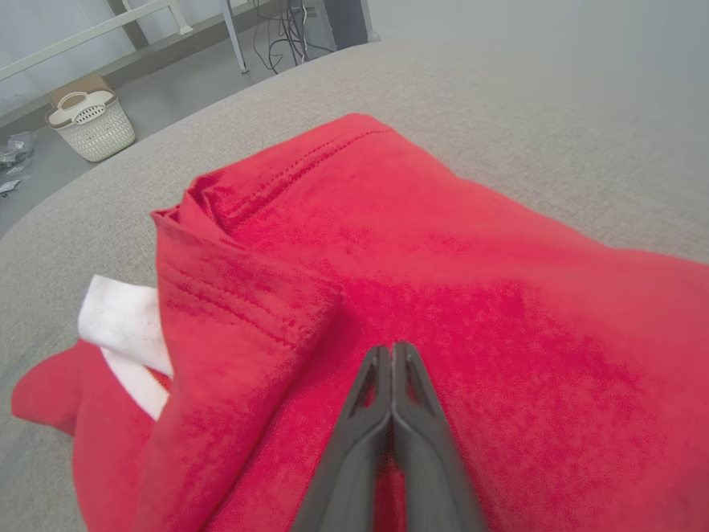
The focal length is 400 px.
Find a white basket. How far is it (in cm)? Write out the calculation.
Location: (91, 123)
Edges: (71, 146), (116, 101)
Span in the image = sqrt((116 - 71)^2 + (146 - 101)^2) = 64 px
True span ≈ 17.8 cm
Distance from the camera = focal length * true span / span in the image = 400 * 17.8 / 64 = 111.2 cm
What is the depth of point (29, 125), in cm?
135.6
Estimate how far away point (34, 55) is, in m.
1.331
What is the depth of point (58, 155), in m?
1.221
